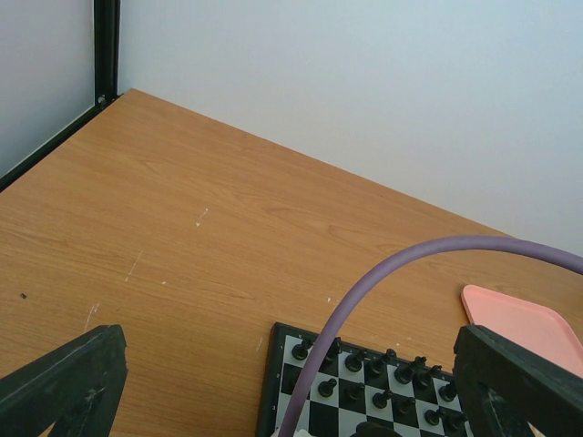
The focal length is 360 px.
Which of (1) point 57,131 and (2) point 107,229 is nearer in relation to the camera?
(2) point 107,229

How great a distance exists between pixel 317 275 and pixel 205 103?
400 mm

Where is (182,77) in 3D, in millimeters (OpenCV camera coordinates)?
(-193, -261, 650)

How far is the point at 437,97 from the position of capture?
621mm

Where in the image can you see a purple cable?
(383, 274)

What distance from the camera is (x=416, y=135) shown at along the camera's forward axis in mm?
671

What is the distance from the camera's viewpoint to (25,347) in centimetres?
31.1

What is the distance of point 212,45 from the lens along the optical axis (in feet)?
1.989

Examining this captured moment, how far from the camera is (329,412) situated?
1.153 ft

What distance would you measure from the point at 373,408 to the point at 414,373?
7.8 centimetres

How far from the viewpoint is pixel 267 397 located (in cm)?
34.3

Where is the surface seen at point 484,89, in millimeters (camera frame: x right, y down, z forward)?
(335, -224, 603)

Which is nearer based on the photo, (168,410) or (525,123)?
(168,410)

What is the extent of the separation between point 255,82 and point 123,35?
0.239 meters

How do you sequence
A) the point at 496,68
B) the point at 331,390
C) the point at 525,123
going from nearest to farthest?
1. the point at 331,390
2. the point at 496,68
3. the point at 525,123

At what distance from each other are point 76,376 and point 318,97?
63.4cm

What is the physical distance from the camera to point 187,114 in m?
0.675

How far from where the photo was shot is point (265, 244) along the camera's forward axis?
1.662 feet
